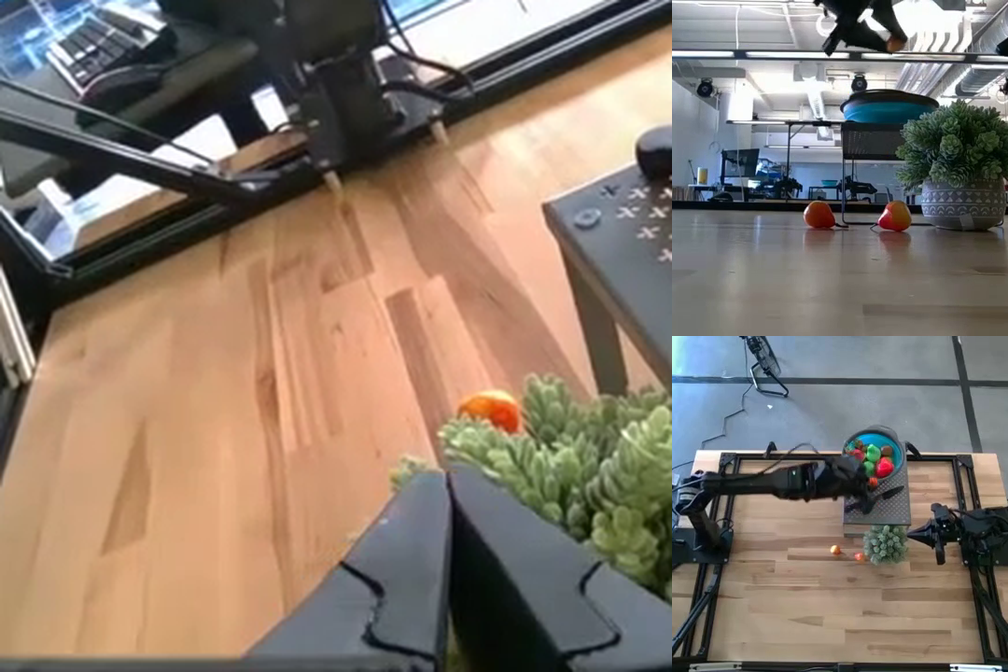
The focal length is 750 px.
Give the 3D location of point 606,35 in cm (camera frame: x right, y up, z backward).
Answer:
(24.7, 27.3, -67.6)

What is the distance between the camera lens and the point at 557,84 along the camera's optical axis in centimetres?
67.1

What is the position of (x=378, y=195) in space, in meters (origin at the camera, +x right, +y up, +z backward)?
(0.037, 0.122, -0.655)

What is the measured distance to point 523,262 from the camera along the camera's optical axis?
0.498 metres

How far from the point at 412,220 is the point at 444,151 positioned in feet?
0.339

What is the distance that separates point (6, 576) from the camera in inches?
19.04

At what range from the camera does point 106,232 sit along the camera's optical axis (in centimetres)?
82.4

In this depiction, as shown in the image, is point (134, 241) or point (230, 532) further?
point (134, 241)

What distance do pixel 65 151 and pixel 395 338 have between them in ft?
1.206

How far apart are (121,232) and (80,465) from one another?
1.063 ft

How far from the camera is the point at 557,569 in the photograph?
0.232 feet

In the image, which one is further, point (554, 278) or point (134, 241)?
point (134, 241)

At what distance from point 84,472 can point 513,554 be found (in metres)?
0.503

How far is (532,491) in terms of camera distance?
0.620 ft

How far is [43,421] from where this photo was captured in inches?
23.98

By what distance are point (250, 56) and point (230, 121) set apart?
0.085 meters

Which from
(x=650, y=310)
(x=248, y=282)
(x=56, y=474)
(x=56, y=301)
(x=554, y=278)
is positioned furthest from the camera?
(x=56, y=301)

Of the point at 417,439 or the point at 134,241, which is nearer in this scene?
the point at 417,439

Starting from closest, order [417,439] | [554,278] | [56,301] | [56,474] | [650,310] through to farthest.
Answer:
[650,310] → [417,439] → [554,278] → [56,474] → [56,301]

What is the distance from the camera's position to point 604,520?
178mm

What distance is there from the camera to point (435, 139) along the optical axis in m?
0.690

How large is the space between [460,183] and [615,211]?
35.1cm

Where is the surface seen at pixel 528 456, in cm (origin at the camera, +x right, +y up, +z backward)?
(5.1, -3.2, -19.4)
